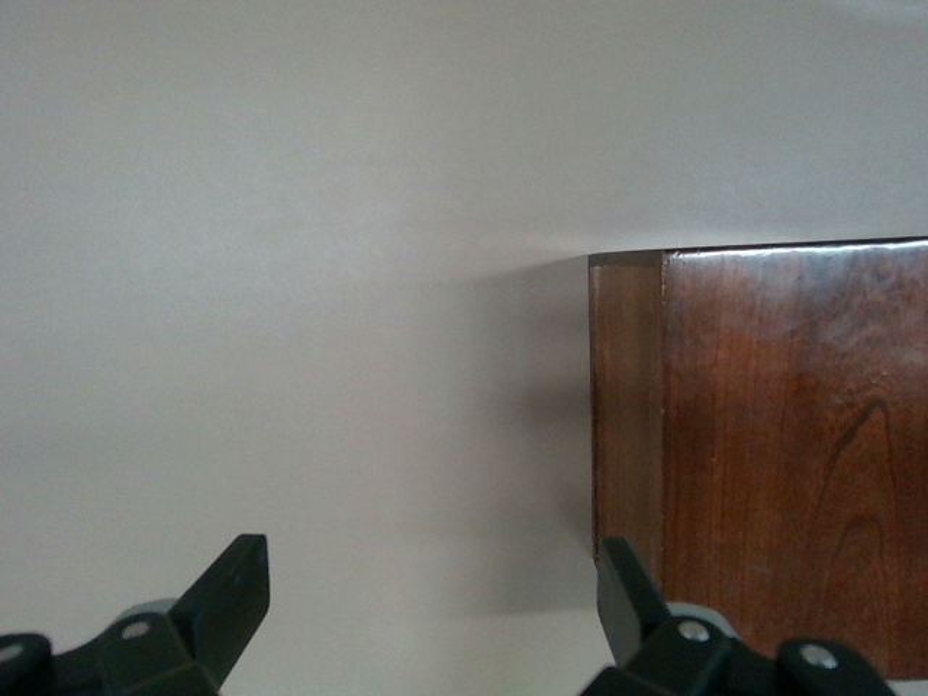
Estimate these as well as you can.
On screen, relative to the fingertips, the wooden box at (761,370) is higher.
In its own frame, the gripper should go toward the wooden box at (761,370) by 21.8 cm right and 3.0 cm up.
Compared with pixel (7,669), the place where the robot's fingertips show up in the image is higher.
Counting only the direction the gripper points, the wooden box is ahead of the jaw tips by 23.7 cm.
